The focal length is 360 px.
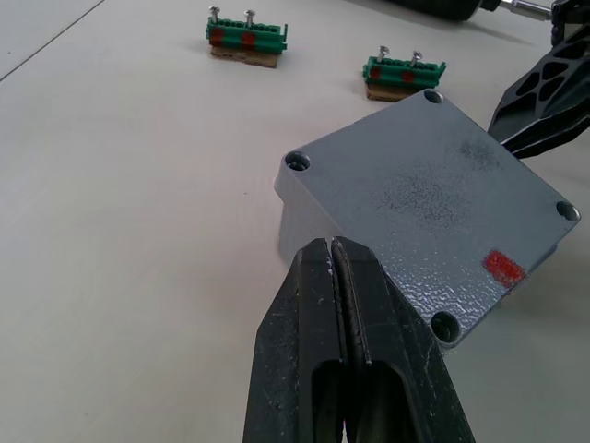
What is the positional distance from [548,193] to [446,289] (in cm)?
5.7

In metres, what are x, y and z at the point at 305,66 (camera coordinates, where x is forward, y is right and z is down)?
(0.220, 0.006, -0.093)

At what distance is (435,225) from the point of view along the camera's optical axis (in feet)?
0.35

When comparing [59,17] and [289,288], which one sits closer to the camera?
[289,288]

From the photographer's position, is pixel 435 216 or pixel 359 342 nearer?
pixel 359 342

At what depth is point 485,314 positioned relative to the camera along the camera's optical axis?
95 millimetres

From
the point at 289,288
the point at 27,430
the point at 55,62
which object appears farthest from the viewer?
the point at 55,62

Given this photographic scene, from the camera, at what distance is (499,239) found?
0.11m

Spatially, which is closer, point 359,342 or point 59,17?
point 359,342

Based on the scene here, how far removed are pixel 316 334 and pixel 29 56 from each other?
0.22 m

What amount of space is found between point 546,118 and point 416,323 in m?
0.11

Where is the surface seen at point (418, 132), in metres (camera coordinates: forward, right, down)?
(0.126, 0.043, -0.031)

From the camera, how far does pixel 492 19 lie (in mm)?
283

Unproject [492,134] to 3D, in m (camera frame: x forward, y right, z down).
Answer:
(0.143, 0.079, -0.034)

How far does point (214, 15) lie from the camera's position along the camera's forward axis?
20.1cm

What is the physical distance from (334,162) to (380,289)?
0.05 m

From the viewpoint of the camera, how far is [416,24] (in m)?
0.26

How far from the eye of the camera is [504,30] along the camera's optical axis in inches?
10.83

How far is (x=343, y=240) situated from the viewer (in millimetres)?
98

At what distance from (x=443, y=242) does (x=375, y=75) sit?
0.14 metres

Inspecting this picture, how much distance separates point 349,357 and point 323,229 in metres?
0.05

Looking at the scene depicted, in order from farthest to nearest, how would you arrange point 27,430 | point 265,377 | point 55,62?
point 55,62
point 27,430
point 265,377

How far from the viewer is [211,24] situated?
203 mm
